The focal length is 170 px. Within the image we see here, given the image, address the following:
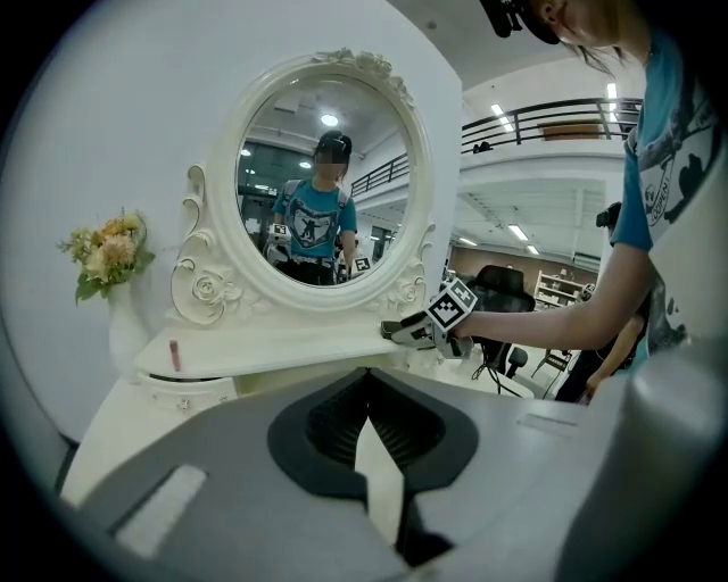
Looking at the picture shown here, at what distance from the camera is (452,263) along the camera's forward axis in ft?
14.506

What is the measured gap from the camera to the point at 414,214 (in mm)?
473

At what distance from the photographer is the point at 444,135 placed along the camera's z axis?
45.5 centimetres

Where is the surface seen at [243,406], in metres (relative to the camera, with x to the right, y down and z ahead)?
(-0.053, 0.051, 0.056)

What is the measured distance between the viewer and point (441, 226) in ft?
1.781

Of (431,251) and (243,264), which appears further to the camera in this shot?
(431,251)

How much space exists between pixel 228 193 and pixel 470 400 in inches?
15.91

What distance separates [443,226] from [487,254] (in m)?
4.484

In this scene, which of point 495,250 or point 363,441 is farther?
point 495,250

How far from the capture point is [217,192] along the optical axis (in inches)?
8.73

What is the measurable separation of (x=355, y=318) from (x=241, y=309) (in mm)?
271

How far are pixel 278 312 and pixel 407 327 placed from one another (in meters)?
0.293

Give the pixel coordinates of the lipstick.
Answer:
(175, 355)

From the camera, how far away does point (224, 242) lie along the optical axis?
25.4 centimetres

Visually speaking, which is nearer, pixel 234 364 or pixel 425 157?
pixel 234 364

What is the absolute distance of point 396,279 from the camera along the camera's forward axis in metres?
0.480

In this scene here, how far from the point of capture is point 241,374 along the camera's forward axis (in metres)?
0.220

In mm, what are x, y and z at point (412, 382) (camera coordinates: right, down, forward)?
(24, 51, 84)
